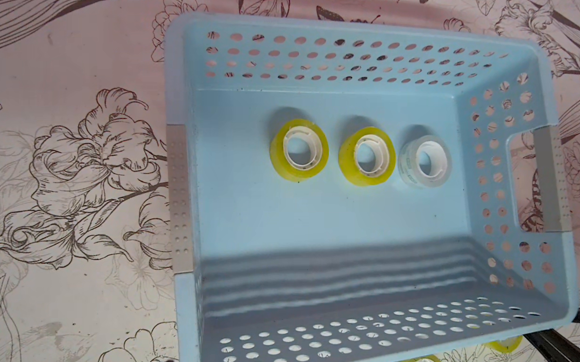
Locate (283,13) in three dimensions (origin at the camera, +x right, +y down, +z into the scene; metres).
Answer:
(-0.007, -0.143, 0.304)

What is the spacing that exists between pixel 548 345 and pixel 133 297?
0.34 meters

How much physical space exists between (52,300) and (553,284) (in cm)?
38.2

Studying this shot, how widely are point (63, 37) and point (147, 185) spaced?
0.12 m

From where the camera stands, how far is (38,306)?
0.717 feet

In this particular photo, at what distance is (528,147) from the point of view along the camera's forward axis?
14.33 inches

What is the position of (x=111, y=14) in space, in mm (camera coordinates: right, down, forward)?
(-145, -125, 262)

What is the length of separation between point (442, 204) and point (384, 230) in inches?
2.75

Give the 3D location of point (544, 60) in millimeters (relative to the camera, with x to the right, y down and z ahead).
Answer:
(203, -89, 269)

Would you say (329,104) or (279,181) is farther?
(329,104)

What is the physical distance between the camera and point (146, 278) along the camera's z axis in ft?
0.79

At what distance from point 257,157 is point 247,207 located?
4.1 centimetres

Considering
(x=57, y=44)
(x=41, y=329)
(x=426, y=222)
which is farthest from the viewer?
(x=426, y=222)

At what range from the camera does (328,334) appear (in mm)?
232

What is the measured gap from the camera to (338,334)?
229 mm

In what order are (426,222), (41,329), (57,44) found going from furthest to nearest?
(426,222), (57,44), (41,329)

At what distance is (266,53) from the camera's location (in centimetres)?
23.6

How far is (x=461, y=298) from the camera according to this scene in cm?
29.5

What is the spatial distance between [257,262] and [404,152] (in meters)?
0.17

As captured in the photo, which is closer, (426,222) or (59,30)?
(59,30)

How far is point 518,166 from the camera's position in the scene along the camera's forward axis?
1.169 ft

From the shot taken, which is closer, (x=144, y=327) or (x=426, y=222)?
(x=144, y=327)

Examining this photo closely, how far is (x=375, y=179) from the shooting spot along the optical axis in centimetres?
28.5
